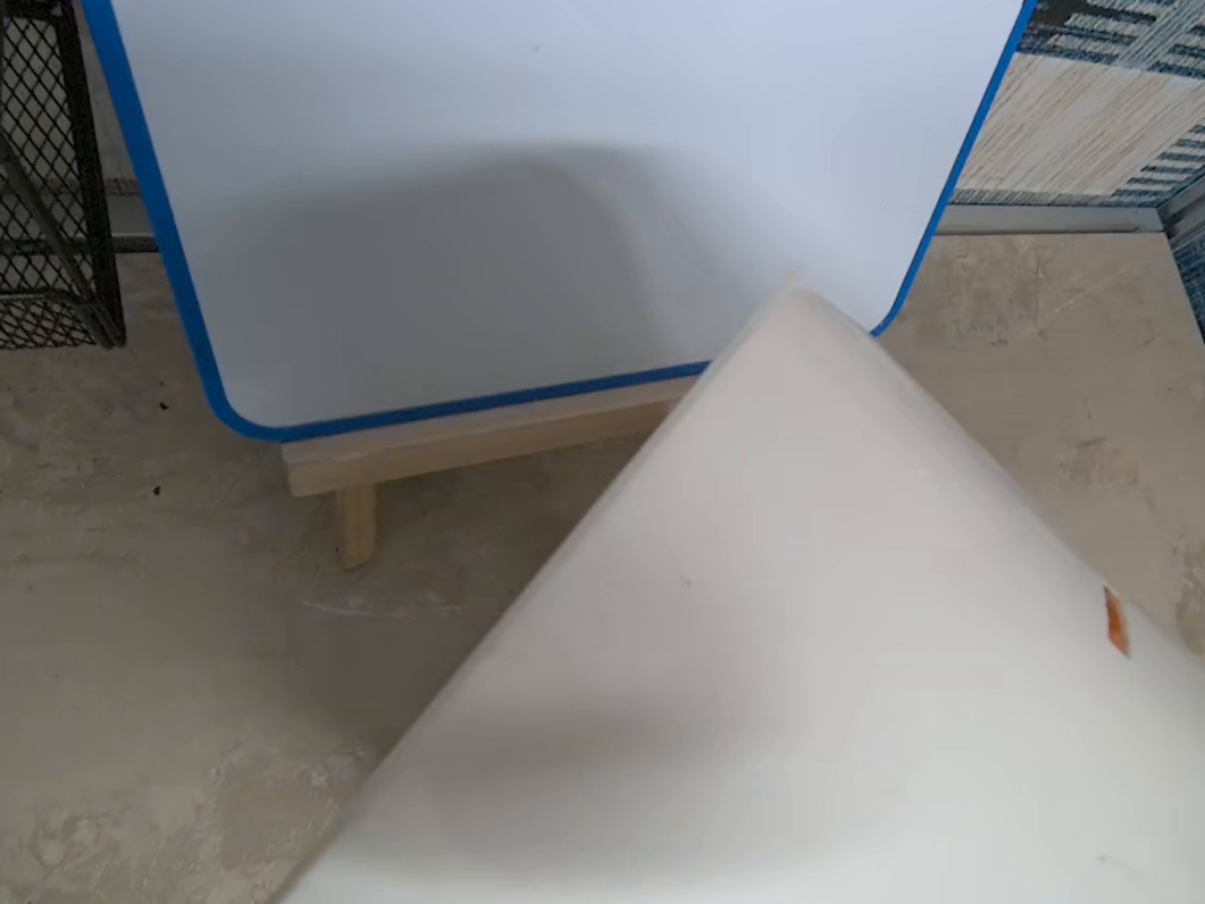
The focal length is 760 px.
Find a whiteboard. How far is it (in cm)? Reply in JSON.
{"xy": [504, 128], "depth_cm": 22.3}
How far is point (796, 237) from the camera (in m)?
0.291
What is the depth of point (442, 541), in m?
0.358
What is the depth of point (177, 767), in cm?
30.0
